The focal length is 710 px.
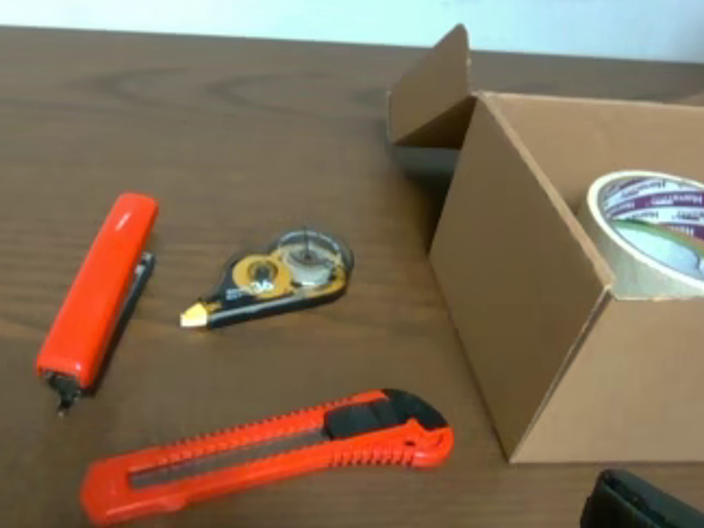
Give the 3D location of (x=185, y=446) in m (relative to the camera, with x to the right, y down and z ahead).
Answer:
(-0.064, 0.070, 0.265)

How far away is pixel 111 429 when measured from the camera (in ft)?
0.894

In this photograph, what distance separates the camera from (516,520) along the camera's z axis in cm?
28.2

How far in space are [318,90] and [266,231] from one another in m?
0.186

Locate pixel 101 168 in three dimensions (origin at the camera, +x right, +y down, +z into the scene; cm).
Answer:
(-15.2, -5.8, 40.8)

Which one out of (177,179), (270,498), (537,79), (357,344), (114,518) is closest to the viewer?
(114,518)

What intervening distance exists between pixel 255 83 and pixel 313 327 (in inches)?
10.15

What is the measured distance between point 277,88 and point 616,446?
34.7cm

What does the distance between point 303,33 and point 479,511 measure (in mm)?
441

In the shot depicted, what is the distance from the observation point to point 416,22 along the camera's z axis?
0.616 metres

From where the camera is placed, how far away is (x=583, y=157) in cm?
37.1

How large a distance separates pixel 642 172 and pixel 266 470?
0.220 m

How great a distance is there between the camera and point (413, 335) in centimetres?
35.0

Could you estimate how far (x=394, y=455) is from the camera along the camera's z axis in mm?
285

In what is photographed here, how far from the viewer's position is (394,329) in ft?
1.150

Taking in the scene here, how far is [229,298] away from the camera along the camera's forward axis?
326 millimetres

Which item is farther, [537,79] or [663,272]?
[537,79]

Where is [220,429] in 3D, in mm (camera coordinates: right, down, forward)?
(-55, 68, 285)

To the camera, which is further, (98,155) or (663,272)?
(98,155)

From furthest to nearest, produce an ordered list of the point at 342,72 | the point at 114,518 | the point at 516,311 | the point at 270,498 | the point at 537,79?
1. the point at 537,79
2. the point at 342,72
3. the point at 516,311
4. the point at 270,498
5. the point at 114,518

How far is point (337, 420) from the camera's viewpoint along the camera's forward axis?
28.6cm

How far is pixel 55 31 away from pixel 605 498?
569 millimetres

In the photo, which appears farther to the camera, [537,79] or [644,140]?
[537,79]
